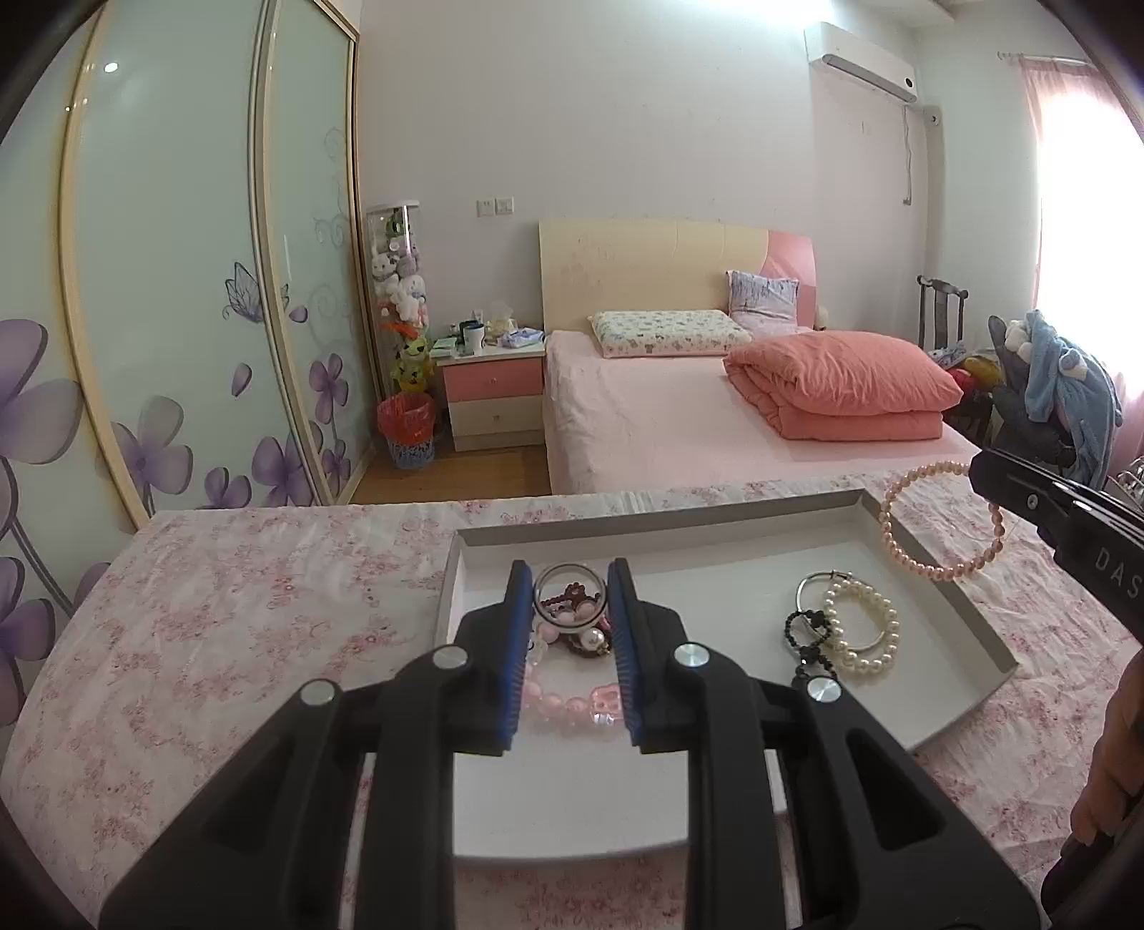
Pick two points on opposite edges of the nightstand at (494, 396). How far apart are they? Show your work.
Real size ≈ 46.5 cm
Endpoints: (490, 346), (498, 447)
Size in pixels = sqrt((498 - 490)^2 + (447 - 346)^2) = 101 px
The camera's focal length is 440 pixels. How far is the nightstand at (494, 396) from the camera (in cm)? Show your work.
Distance = focal length * real size / size in pixels = 440 * 46.5 / 101 = 202.6 cm
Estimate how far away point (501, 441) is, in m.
2.007
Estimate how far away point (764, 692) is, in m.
0.073
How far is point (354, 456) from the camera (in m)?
1.797
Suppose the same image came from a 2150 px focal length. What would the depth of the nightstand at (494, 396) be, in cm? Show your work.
Distance = focal length * real size / size in pixels = 2150 * 46.5 / 101 = 989.9 cm
